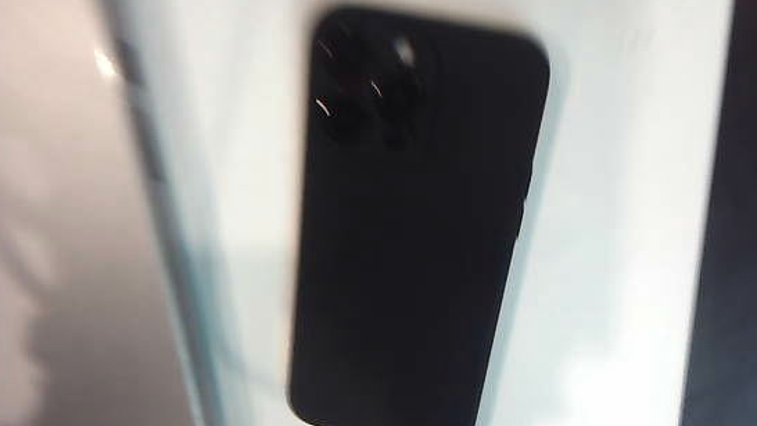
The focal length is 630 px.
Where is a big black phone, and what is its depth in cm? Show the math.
Position in the image: (424, 111)
Edge pixels: (303, 210), (511, 250)
Size in pixels = sqrt((511 - 303)**2 + (250 - 210)**2) = 212 px
Physical size ~ 7.6 cm
Depth = focal length * physical size / size in pixels = 630 * 7.6 / 212 = 22.6 cm
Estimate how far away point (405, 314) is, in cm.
24.0
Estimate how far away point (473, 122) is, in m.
0.207
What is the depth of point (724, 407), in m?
0.273
